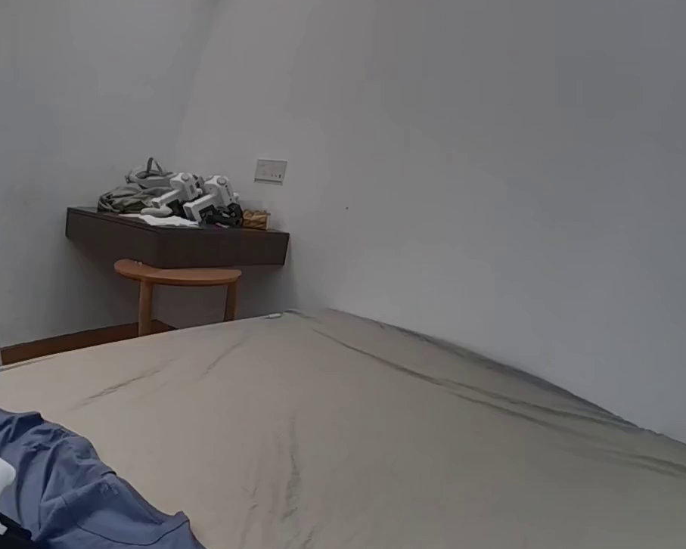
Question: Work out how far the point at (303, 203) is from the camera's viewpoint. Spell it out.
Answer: One hundred seventy-seven centimetres.

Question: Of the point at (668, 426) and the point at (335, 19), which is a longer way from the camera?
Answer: The point at (335, 19).

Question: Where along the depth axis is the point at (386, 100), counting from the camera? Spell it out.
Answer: One hundred fifty-six centimetres.

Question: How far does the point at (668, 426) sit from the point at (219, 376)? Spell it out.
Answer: One hundred twenty-six centimetres.

